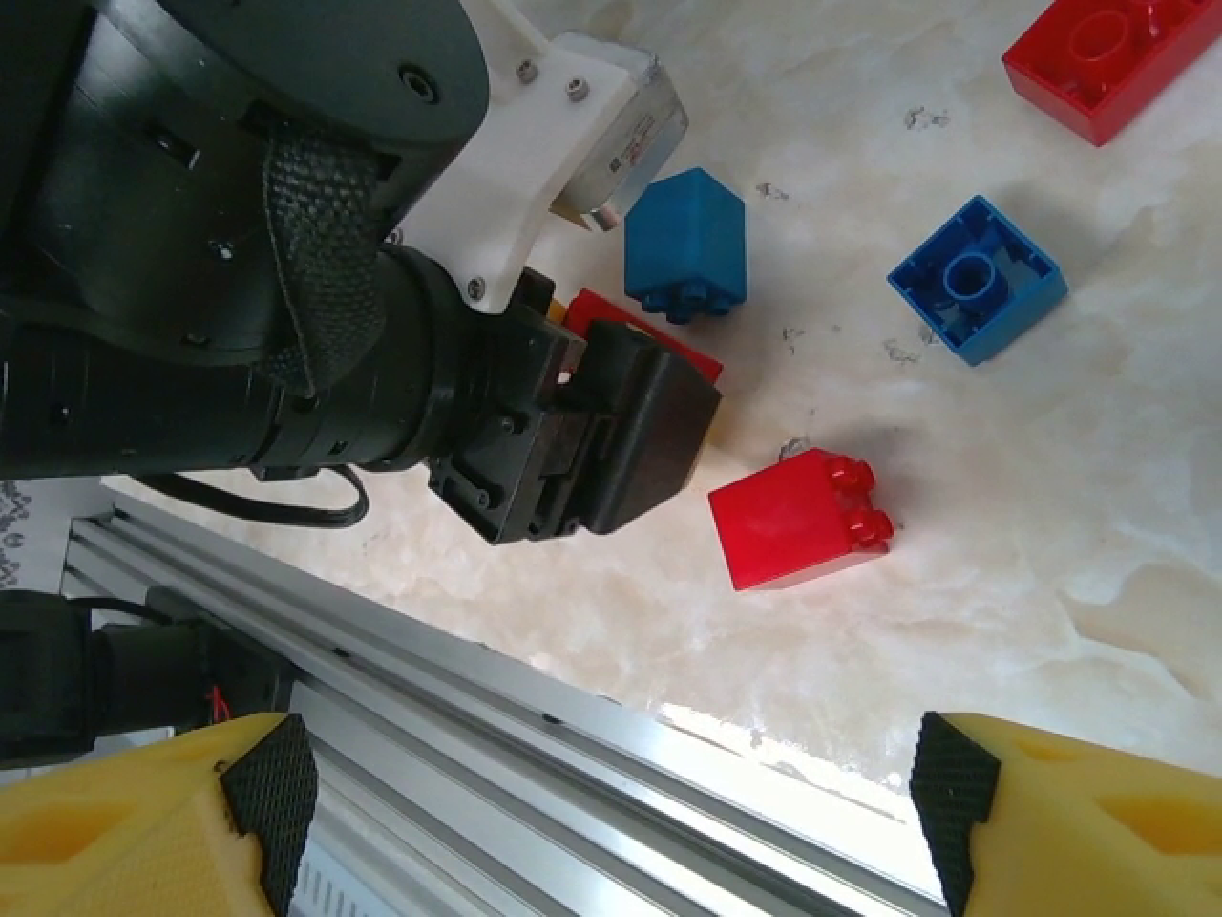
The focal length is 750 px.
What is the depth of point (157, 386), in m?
0.136
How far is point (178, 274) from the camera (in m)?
0.105
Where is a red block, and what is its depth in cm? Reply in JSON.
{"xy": [799, 520], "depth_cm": 21.4}
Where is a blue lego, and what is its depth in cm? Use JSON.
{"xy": [978, 281], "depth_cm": 20.5}
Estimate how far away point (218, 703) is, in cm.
45.6
